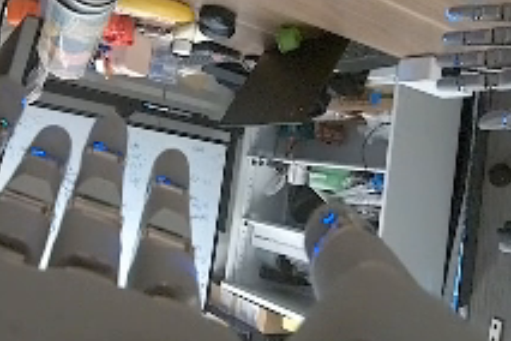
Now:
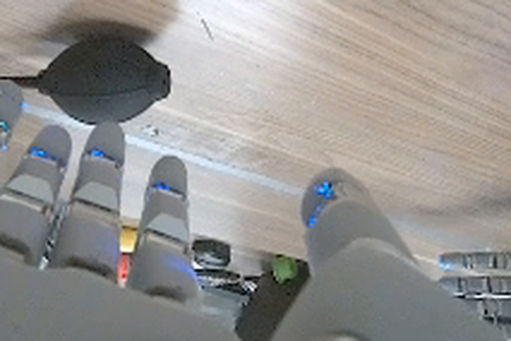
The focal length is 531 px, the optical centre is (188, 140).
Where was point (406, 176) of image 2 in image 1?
out of view
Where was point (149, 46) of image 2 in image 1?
out of view
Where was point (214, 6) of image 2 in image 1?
out of view
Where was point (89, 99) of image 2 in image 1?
out of view
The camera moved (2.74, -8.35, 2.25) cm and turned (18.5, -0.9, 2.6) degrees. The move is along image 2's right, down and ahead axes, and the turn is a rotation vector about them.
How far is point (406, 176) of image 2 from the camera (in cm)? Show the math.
Same point in image 1: out of view, so can't triangulate
Estimated depth ~ 50.6 cm
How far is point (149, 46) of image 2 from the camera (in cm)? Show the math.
Same point in image 1: out of view, so can't triangulate
Estimated depth ~ 35.0 cm
